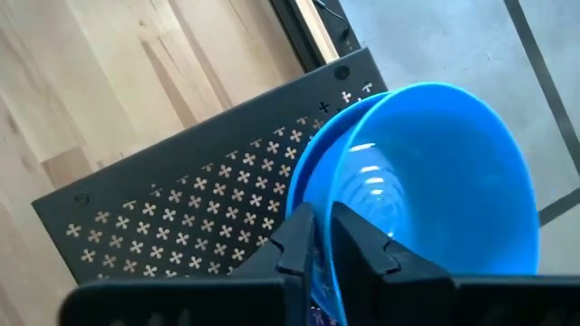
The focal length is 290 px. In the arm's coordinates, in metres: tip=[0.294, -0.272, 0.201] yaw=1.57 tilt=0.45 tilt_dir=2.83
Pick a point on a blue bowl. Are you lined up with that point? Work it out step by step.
Blue bowl: pixel (426, 191)
Where the gripper would land: (276, 193)
Offset right in the image ≈ 0.069 m
Offset up in the image ≈ 0.007 m
Image right, in the arm's axes = (cos(yaw), sin(yaw)) = (cos(1.57), sin(1.57)) = (0.001, 1.000)
Image up, in the arm's axes = (-sin(yaw), cos(yaw)) = (-1.000, 0.001)
Move = offset right × image right + offset up × image up = 0.069 × (0.001, 1.000) + 0.007 × (-1.000, 0.001) = (-0.007, 0.069) m
Goal = tip + move = (0.294, -0.272) + (-0.007, 0.069) = (0.287, -0.203) m
Length of the move = √((-0.007)² + 0.069²) = 0.069 m
Lined up (within 0.02 m)? 0.069 ≥ 0.02, so no
